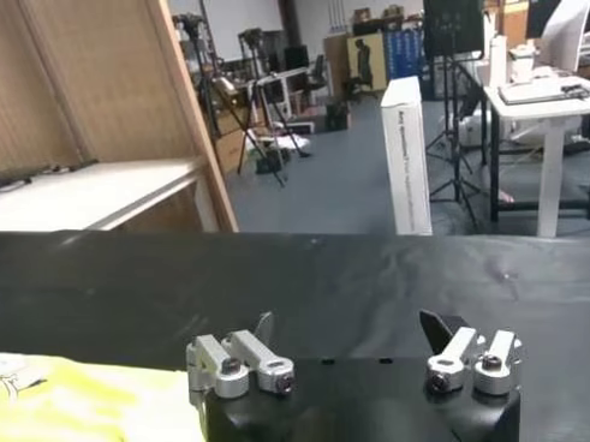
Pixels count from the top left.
How far apart are the spot at pixel (61, 65) and the spot at pixel (93, 40) in real space, point to point? Measure in meters.
=> around 0.19 m
Of the spot at pixel (93, 40) and the spot at pixel (532, 199), which is a longer way from the camera?
=> the spot at pixel (532, 199)
How far would I have to move to get from the spot at pixel (19, 411) to the spot at pixel (549, 216) in a straight line? Measure in meters.
=> around 1.48 m
If I drew a straight line from the spot at pixel (588, 338) to the spot at pixel (66, 195), how long would it be? Measure in meters.
=> around 1.34 m
hey which is further back, the spot at pixel (588, 338) or the spot at pixel (66, 195)
=> the spot at pixel (66, 195)
Compare the depth of the spot at pixel (61, 65) and the spot at pixel (19, 411). Which is farther?
=> the spot at pixel (61, 65)
